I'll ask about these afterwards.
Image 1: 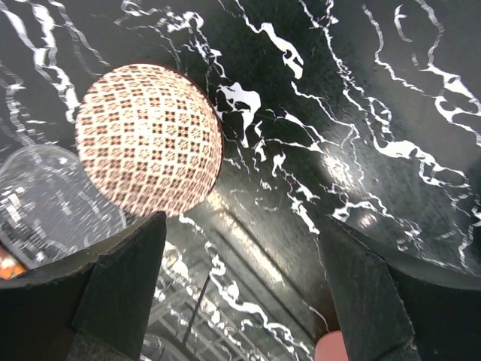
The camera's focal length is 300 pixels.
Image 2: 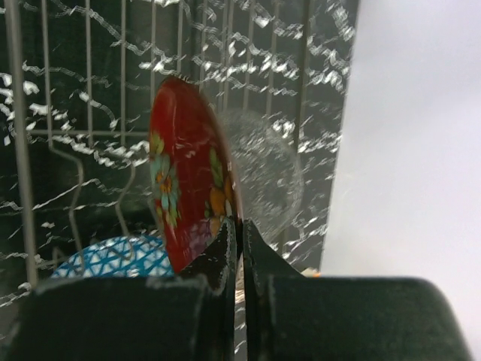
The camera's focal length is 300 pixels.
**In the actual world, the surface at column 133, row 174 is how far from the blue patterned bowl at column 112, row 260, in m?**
0.091 metres

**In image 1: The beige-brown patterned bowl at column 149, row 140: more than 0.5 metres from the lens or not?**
Nope

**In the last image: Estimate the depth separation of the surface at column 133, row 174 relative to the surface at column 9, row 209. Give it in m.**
0.077 metres

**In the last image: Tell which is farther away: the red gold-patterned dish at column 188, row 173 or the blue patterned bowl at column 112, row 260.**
The blue patterned bowl

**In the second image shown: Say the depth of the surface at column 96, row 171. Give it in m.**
0.281 metres

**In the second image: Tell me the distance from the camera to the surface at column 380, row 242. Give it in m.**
0.661 metres

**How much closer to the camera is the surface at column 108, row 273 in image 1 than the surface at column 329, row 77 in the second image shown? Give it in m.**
0.518 metres

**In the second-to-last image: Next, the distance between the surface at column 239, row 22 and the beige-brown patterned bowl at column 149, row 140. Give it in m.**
0.125 metres

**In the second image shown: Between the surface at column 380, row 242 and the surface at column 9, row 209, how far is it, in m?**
0.666 metres

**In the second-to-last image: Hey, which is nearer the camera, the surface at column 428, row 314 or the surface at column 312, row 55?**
The surface at column 428, row 314

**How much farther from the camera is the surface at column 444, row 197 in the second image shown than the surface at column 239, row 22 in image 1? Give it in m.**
0.332 metres

